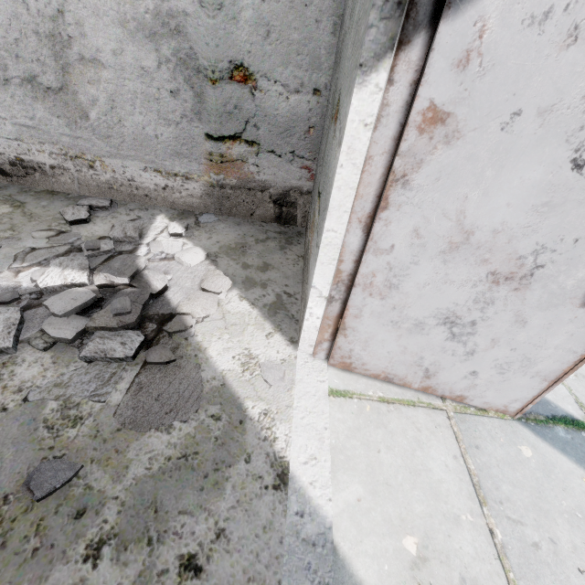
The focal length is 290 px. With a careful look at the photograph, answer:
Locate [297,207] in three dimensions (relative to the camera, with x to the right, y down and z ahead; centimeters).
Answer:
(5, -92, 319)

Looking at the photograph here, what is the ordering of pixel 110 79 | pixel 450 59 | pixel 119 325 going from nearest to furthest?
pixel 450 59
pixel 119 325
pixel 110 79

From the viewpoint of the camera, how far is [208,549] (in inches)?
44.8

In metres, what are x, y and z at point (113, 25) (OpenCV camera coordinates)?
(-1.43, -2.14, 2.34)

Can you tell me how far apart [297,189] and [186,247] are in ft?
4.20

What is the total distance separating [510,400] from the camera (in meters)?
1.70

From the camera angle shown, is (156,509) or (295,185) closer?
(156,509)

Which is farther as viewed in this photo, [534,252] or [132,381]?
[132,381]

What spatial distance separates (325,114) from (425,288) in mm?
1902

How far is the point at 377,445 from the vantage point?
5.36 ft

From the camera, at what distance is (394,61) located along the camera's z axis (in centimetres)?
95

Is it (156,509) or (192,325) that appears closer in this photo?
(156,509)

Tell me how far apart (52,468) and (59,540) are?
276 millimetres

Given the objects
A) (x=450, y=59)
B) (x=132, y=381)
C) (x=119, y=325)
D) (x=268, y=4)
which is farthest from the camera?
(x=268, y=4)

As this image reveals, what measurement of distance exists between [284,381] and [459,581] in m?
1.14

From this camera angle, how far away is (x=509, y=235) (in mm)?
1160

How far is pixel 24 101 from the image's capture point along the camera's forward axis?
2.72 m

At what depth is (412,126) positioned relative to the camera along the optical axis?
3.35 ft

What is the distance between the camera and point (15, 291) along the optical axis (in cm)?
199

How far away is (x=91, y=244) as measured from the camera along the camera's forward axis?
94.5 inches

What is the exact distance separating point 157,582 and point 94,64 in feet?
11.6

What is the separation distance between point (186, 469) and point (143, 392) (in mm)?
481

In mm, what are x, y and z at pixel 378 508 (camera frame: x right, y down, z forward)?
(414, 1035, 1400)
